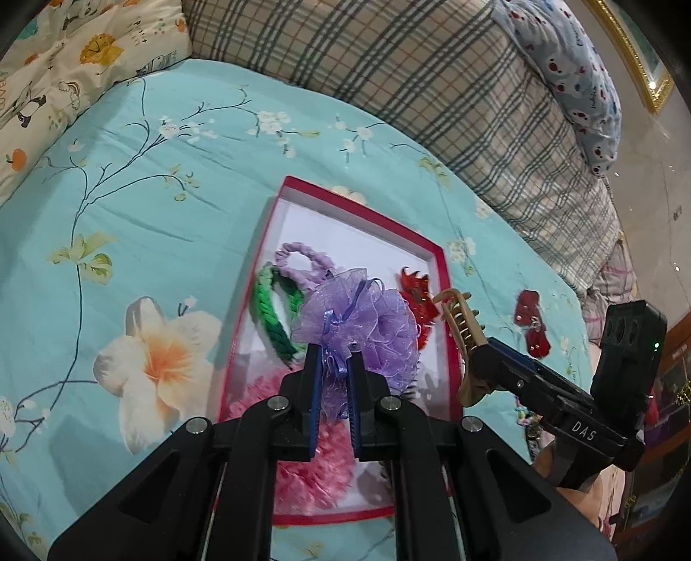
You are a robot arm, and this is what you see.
(1) which is nearer, the shallow red box seen at x=445, y=276 or the purple gauze hair bow seen at x=358, y=315
Solution: purple gauze hair bow
(2) which is nearer, the flowered turquoise bedspread seen at x=141, y=207 or pixel x=149, y=338
Solution: pixel x=149, y=338
(3) which is nearer, pixel x=480, y=394 or the lilac scrunchie seen at x=302, y=259
Solution: pixel x=480, y=394
(4) which is nearer, the plaid quilt seen at x=432, y=86 or the red clip seen at x=416, y=297
Solution: red clip
(5) which is nearer, the pink fluffy scrunchie seen at x=317, y=477 or pixel x=226, y=229
Solution: pink fluffy scrunchie seen at x=317, y=477
(6) which is nearer, pixel x=209, y=405 or pixel x=455, y=394
Solution: pixel x=209, y=405
